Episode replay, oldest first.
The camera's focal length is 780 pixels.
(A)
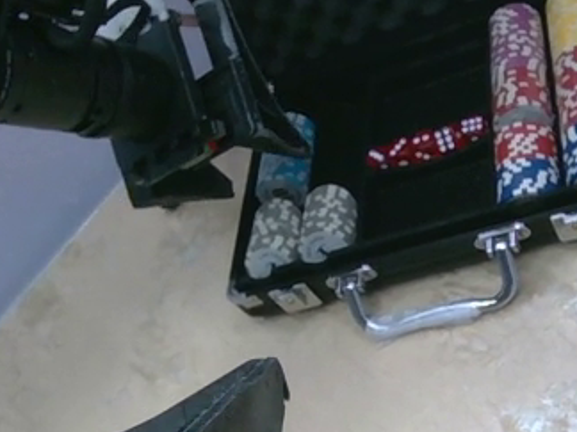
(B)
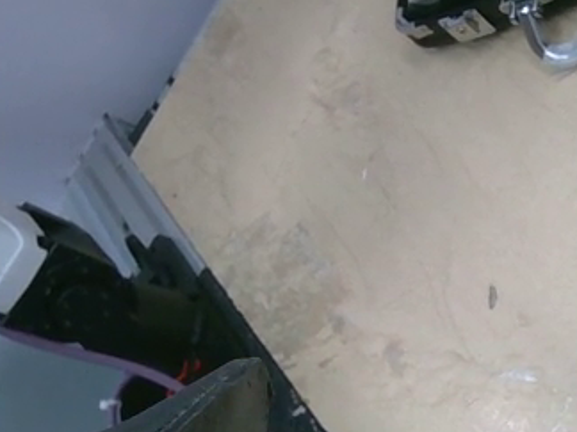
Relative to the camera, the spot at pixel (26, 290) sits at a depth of 52 cm.
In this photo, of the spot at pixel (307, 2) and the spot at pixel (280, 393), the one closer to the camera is the spot at pixel (280, 393).
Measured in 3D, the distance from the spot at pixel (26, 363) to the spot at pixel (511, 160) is 56 cm.
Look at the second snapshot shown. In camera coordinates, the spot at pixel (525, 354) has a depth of 40 cm.
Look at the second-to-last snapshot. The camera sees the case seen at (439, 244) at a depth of 47 cm.
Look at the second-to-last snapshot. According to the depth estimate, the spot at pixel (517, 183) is 45 cm from the camera.
